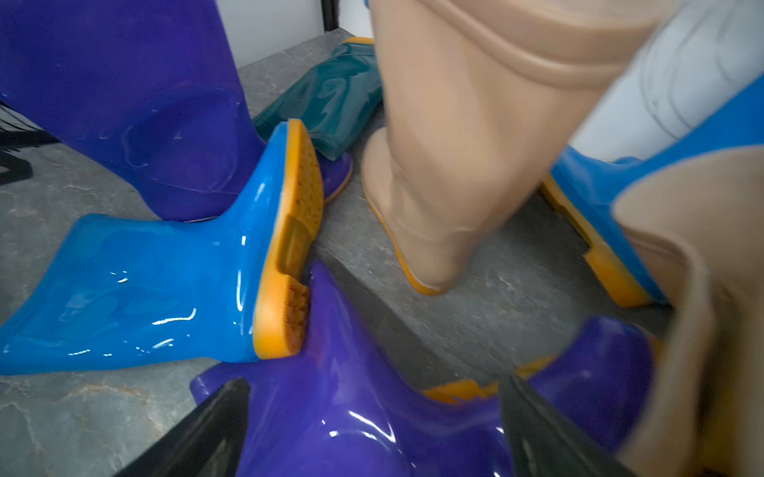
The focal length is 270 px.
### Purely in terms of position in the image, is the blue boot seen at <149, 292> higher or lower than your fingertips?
Higher.

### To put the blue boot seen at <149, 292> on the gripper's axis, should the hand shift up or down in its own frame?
Down.

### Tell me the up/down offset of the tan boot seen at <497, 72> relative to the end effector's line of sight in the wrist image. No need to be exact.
96 millimeters up.

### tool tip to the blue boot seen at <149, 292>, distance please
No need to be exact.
276 millimeters.

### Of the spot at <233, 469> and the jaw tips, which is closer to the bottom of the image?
The spot at <233, 469>.

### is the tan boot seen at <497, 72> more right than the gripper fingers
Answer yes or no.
Yes.

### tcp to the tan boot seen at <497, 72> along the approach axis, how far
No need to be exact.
63 millimeters.

